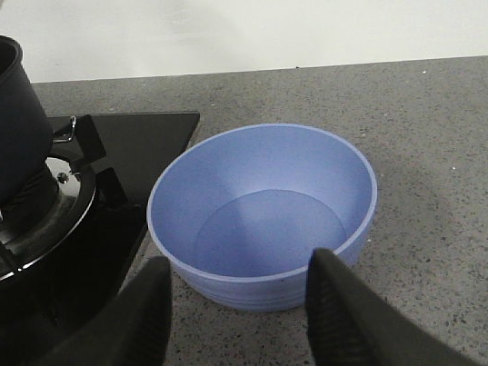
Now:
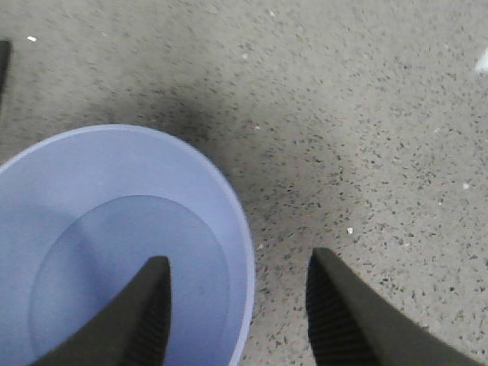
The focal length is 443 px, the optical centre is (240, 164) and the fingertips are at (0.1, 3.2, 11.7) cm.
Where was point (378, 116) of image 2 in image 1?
[467, 175]
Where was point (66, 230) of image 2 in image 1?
[228, 203]
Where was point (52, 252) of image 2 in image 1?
[215, 214]
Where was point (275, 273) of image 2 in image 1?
[380, 257]
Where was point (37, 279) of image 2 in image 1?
[203, 226]
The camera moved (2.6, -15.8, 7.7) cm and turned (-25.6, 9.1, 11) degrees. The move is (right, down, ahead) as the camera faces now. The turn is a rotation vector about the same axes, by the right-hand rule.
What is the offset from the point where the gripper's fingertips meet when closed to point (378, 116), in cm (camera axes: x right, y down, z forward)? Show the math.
Same point in image 1: (467, 175)
Lens distortion: small
With the camera's turn undone = (467, 175) rotated by (25.6, -9.1, -11) degrees = (382, -69)
Disparity in y = -69 − 116 = -185 px
Pixels from centre = -69 − 164 = -233 px
Depth = (focal length × move down − pixels from centre × move ahead) ÷ disparity = (443 × (-15.8) − (-233) × 7.7) ÷ (-185) = (-6999.4 − (-1794.1)) ÷ (-185) = -5205.3 ÷ (-185) = 28.1 cm
Right of the camera = (x − centre x) × depth ÷ focal length = (378 − 240) × 28.1 ÷ 443 = 8.8 cm
Down from the camera = (y − centre y) × depth ÷ focal length = (116 − 164) × 28.1 ÷ 443 = -3.0 cm
Offset = (right, down, depth) − fingertips = (8.8, -3.0, 28.1) − (0.1, 3.2, 11.7) = (8.7, -6.2, 16.4) cm
Between the fingers? no
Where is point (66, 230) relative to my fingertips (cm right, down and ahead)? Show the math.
Same point in image 1: (228, 203)
Lens distortion: small
With the camera's turn undone = (228, 203) rotated by (25.6, -9.1, -11) degrees = (141, 7)
Disparity in y = 7 − 230 = -223 px
Pixels from centre = 7 − 164 = -157 px
Depth = (focal length × move down − pixels from centre × move ahead) ÷ disparity = (443 × (-15.8) − (-157) × 7.7) ÷ (-223) = (-6999.4 − (-1208.9)) ÷ (-223) = -5790.5 ÷ (-223) = 26.0 cm
Right of the camera = (x − centre x) × depth ÷ focal length = (66 − 240) × 26.0 ÷ 443 = -10.2 cm
Down from the camera = (y − centre y) × depth ÷ focal length = (230 − 164) × 26.0 ÷ 443 = 3.9 cm
Offset = (right, down, depth) − fingertips = (-10.2, 3.9, 26.0) − (0.1, 3.2, 11.7) = (-10.3, 0.7, 14.3) cm
Between the fingers? no
